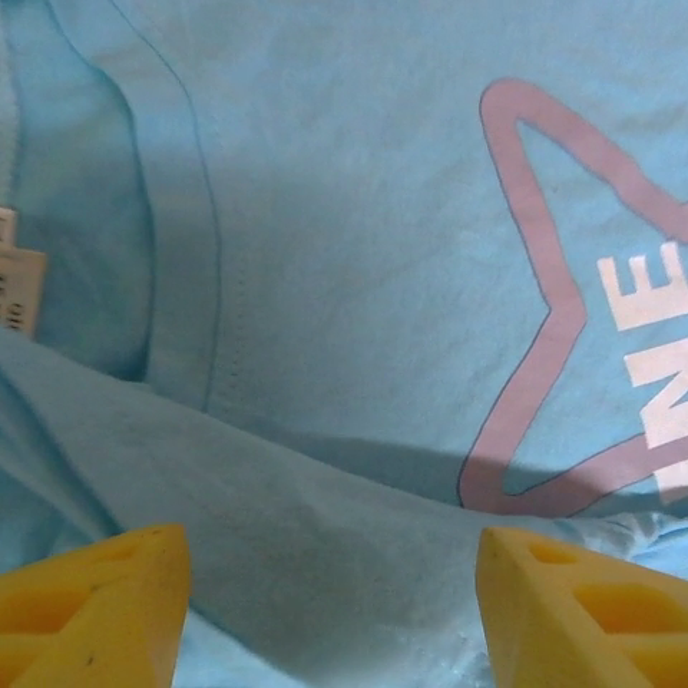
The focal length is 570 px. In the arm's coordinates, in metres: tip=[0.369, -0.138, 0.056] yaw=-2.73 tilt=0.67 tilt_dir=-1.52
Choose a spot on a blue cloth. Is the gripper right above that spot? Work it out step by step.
Blue cloth: pixel (341, 237)
Where the gripper would land: (288, 523)
Error right in the image ≈ 0.015 m
Error up in the image ≈ 0.073 m
Image right, in the arm's axes = (cos(yaw), sin(yaw)) = (cos(-2.73), sin(-2.73)) = (-0.916, -0.400)
Image up, in the arm's axes = (-sin(yaw), cos(yaw)) = (0.400, -0.916)
Move = error right · image right + error up · image up = 0.015 · (-0.916, -0.400) + 0.073 · (0.400, -0.916) = (0.015, -0.073) m
Goal = tip + move = (0.369, -0.138) + (0.015, -0.073) = (0.384, -0.211) m
Distance to move = √(0.015² + (-0.073)²) = 0.075 m
Lined up (within 0.02 m)? 0.075 ≥ 0.02, so no
